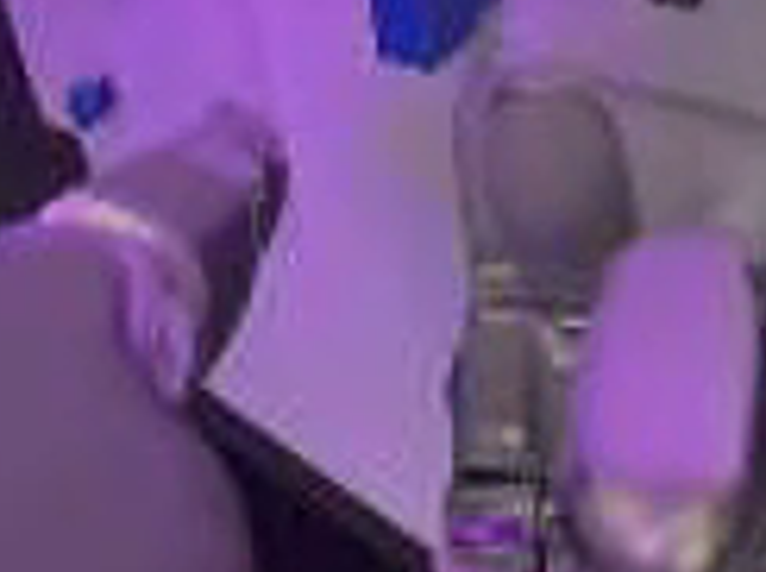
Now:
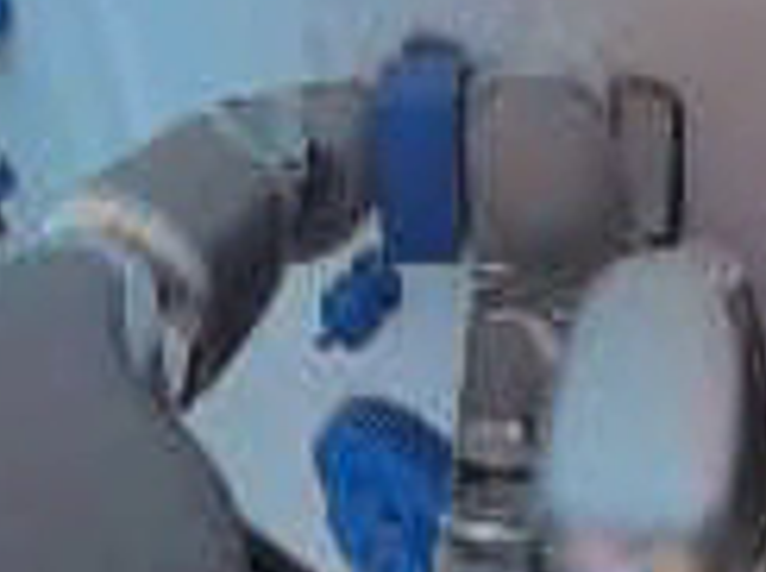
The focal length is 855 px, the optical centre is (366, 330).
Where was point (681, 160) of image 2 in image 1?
out of view
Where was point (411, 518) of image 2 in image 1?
hidden
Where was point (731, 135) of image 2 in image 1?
out of view
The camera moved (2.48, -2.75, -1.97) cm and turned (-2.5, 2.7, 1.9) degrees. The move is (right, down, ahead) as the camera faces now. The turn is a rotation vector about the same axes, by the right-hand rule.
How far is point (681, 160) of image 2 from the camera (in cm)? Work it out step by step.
In image 1: out of view, so can't triangulate
Depth ~ 11.4 cm
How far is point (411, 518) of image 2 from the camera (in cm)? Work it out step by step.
In image 1: hidden, so can't triangulate
Depth ~ 21.0 cm
